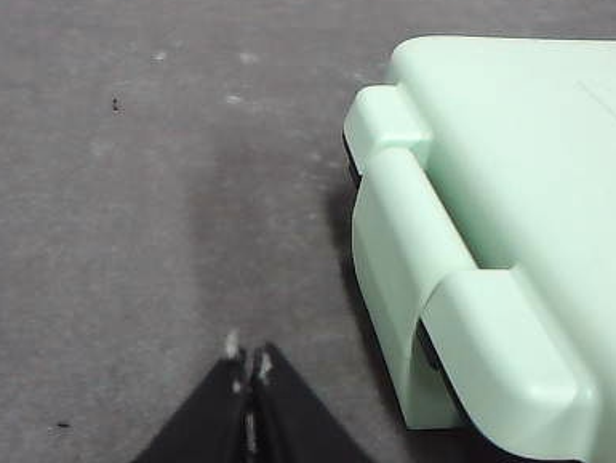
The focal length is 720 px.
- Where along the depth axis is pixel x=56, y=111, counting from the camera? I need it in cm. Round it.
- Roughly 42 cm
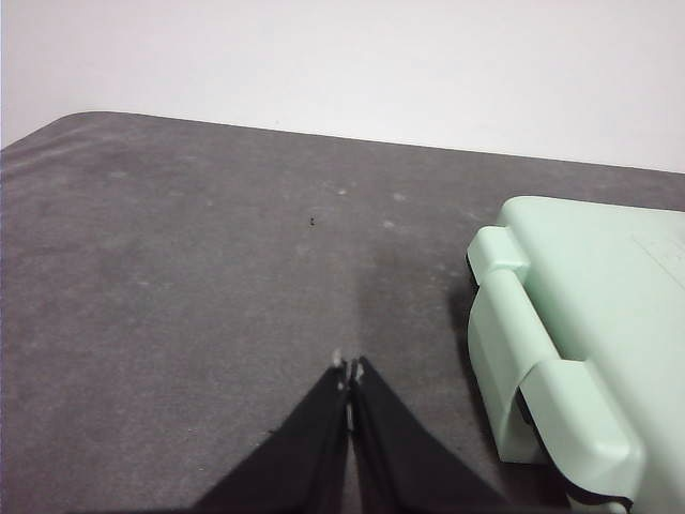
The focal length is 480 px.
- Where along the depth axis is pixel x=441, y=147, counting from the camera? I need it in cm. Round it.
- Roughly 71 cm
